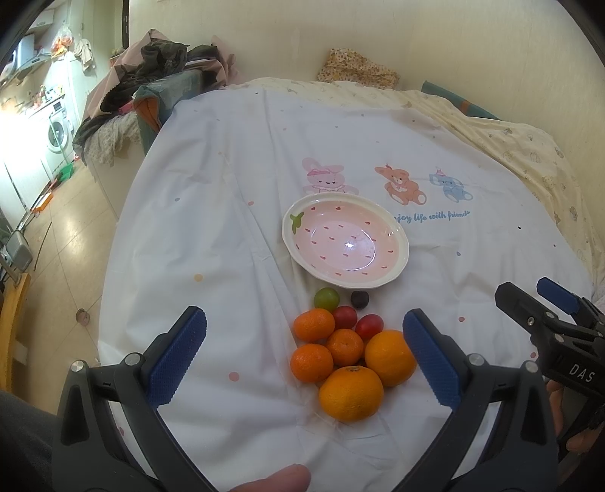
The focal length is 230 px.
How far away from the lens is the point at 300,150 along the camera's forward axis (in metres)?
0.521

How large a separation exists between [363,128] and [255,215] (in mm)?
516

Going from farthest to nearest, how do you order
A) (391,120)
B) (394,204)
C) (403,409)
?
(391,120) > (394,204) > (403,409)

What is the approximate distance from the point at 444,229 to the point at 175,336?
46.5 centimetres

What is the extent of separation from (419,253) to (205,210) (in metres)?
0.356

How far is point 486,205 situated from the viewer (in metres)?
0.465

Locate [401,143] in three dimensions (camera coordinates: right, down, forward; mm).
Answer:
(300, -307, 632)

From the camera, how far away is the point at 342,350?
224 mm

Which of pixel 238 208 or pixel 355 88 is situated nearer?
pixel 238 208

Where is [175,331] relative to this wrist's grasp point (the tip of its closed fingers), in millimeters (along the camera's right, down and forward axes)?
(-53, 2, -50)

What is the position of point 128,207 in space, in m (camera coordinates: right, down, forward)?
(-0.301, -0.060, 0.313)

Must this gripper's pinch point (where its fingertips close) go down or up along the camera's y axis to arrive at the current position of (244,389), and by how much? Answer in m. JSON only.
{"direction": "down", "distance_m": 0.108}

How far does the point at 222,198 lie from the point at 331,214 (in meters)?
0.191

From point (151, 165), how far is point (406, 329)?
46.0 centimetres

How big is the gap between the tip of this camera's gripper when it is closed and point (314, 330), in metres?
0.120

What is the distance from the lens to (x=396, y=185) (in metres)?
0.477

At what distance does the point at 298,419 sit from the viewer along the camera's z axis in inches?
7.11

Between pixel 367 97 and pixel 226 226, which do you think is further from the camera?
pixel 367 97

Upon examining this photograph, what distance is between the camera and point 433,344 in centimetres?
7.4

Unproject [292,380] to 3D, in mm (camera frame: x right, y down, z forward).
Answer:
(-12, 142, 211)

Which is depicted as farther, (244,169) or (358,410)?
(244,169)

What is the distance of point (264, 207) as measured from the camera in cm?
38.2

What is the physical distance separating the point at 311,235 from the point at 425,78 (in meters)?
1.716

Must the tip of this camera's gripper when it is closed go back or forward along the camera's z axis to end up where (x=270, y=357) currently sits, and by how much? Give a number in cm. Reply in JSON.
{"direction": "forward", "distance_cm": 9.2}

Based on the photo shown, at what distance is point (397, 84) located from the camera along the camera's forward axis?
1443mm

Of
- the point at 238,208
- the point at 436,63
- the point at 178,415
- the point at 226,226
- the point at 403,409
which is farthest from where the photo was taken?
the point at 436,63

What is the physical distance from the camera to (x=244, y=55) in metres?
1.114
